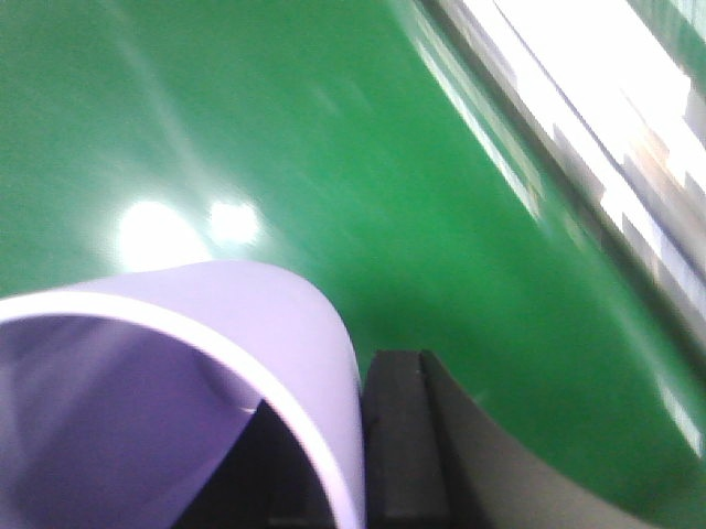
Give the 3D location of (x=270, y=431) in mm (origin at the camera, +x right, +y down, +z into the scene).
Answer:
(-13, 30, 89)

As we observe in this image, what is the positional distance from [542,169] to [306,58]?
132mm

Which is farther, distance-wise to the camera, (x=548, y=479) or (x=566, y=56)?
(x=566, y=56)

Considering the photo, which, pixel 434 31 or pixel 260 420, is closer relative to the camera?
pixel 260 420

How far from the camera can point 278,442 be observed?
0.086m

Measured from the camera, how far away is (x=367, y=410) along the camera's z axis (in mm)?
96

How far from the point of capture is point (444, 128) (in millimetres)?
275

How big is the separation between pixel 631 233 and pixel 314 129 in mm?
163

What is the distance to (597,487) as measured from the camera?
0.810 ft

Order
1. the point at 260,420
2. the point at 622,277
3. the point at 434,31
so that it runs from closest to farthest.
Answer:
1. the point at 260,420
2. the point at 622,277
3. the point at 434,31

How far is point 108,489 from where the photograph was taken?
11.9 centimetres

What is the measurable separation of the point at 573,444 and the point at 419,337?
0.083 meters

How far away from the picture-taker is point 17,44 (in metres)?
0.290

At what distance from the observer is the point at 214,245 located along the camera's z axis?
10.64 inches

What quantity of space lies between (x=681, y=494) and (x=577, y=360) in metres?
0.072

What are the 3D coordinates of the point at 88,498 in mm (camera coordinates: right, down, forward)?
(-55, 53, 114)

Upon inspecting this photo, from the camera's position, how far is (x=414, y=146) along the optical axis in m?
0.274

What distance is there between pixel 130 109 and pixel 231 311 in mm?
233

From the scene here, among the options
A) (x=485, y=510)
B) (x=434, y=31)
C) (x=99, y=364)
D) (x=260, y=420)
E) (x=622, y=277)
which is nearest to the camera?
(x=485, y=510)

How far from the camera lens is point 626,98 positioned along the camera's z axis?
27.5cm

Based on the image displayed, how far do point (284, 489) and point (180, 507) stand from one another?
70 millimetres

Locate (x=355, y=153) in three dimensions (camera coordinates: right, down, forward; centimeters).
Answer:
(0.2, -4.6, 27.4)

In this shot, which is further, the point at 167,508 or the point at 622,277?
the point at 622,277
